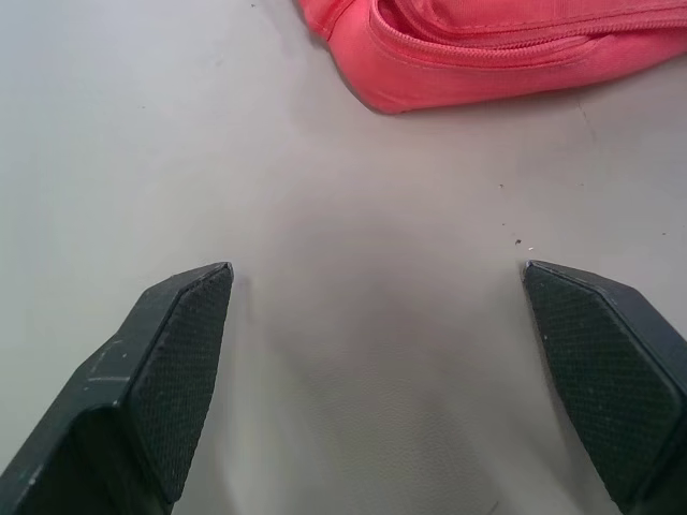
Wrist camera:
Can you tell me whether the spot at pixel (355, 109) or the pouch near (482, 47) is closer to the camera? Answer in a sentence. The pouch near (482, 47) is the nearer one.
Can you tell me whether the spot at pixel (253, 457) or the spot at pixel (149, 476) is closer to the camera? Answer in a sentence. The spot at pixel (149, 476) is the nearer one.
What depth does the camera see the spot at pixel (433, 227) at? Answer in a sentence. It's roughly 4.3 inches from the lens.
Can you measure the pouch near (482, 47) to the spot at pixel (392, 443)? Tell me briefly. 3.8 inches or so.
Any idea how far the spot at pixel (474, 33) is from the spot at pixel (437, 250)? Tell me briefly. Looks like 2.1 inches.
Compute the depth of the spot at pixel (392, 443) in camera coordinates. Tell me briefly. 3.6 inches or so.
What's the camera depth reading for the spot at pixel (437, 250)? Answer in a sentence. Its depth is about 4.2 inches.
